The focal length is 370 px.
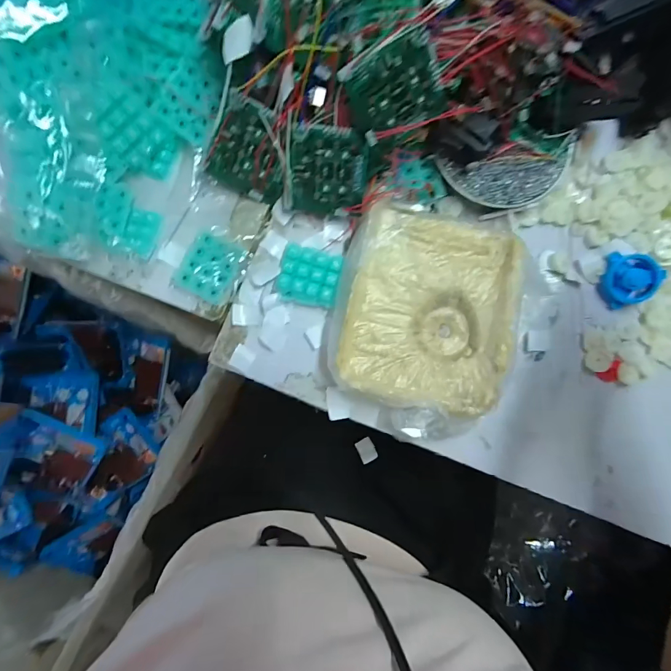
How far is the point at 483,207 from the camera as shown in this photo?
1.217 ft

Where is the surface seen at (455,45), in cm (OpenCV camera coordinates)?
(9.4, -22.9, 29.4)

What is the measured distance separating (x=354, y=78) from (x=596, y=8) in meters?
0.233

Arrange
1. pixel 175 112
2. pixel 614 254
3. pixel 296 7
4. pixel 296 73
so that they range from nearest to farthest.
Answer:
pixel 296 7 < pixel 296 73 < pixel 175 112 < pixel 614 254

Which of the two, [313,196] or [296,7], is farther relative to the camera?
[313,196]

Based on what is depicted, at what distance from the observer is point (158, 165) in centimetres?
35.3

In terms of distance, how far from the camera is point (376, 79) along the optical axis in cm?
28.8

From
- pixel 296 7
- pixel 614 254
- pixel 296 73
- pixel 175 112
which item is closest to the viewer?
pixel 296 7

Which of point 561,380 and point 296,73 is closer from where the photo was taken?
point 296,73

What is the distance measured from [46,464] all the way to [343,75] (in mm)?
732

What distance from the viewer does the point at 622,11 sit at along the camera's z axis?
1.051 feet

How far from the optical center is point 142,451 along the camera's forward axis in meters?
0.728

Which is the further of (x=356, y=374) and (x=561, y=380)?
(x=561, y=380)

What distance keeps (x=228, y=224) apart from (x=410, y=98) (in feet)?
0.631

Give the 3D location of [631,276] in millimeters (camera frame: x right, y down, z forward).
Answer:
(290, -58, 365)

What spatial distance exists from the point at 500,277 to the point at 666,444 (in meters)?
0.243

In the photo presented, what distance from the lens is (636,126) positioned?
14.94 inches

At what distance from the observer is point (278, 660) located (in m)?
0.197

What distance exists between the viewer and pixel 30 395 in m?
0.661

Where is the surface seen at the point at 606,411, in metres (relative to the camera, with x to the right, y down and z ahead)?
(0.274, 0.077, 0.376)

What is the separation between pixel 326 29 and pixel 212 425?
53.6cm

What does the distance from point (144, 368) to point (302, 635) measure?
65.2 centimetres

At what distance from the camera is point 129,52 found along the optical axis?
1.068 feet
